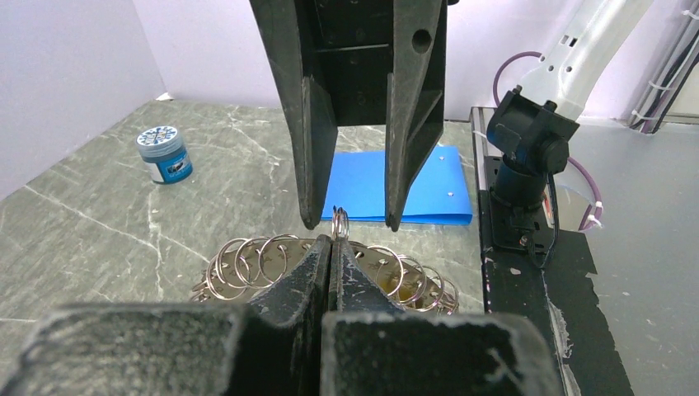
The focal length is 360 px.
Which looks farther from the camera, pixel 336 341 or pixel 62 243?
pixel 62 243

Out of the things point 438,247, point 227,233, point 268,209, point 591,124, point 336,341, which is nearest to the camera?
point 336,341

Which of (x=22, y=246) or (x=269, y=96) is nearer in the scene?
(x=22, y=246)

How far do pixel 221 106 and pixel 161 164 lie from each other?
0.28 m

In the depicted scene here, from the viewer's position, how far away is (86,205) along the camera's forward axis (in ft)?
1.73

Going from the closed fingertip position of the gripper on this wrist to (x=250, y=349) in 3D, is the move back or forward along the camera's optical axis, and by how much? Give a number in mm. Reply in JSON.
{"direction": "back", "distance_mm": 113}

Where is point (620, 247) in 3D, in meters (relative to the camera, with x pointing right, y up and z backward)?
(0.329, -0.057, -0.427)

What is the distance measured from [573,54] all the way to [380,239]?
0.29 metres

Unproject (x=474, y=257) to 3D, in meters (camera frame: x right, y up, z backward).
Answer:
(0.151, -0.069, -0.427)

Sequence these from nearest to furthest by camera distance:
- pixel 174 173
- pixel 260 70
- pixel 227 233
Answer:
pixel 227 233 → pixel 174 173 → pixel 260 70

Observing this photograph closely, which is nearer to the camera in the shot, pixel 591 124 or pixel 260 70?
pixel 591 124

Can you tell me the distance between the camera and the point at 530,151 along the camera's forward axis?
395mm

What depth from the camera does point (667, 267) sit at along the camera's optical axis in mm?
403

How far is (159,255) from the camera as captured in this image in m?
0.45

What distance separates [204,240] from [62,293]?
0.535ft

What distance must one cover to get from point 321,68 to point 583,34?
0.32 meters

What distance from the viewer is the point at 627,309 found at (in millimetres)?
363

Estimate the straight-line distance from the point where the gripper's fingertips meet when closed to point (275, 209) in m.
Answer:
0.37

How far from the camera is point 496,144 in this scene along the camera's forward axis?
17.03 inches

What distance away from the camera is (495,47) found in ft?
2.11

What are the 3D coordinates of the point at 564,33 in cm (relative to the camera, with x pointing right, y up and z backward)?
(22.6, 17.5, -36.9)

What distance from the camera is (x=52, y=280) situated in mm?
419

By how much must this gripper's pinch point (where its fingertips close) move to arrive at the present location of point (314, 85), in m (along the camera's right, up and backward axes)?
(-0.010, 0.071, -0.017)

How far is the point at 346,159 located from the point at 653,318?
1.405 ft

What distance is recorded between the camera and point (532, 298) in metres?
0.38

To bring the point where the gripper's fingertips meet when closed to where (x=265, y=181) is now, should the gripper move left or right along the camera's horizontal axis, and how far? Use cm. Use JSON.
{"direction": "left", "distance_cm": 12.3}

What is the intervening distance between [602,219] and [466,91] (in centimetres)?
35.8
